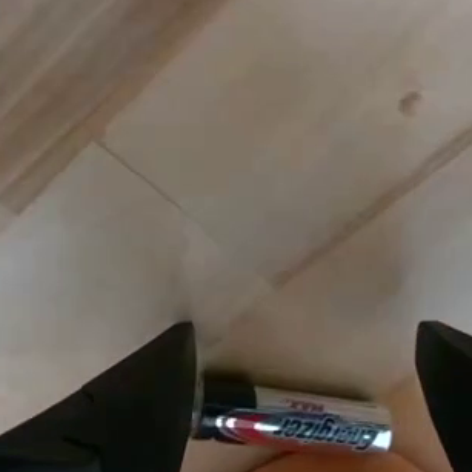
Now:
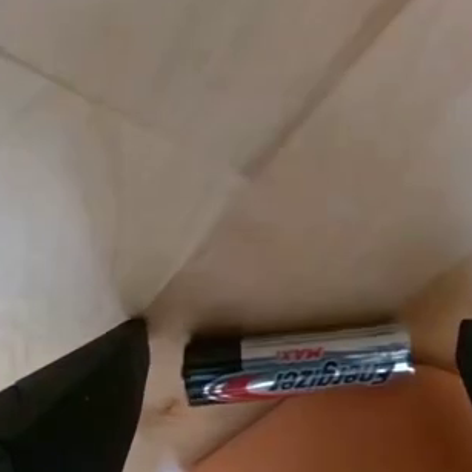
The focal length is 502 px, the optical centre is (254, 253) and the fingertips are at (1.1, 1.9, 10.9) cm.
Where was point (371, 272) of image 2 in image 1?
[357, 360]
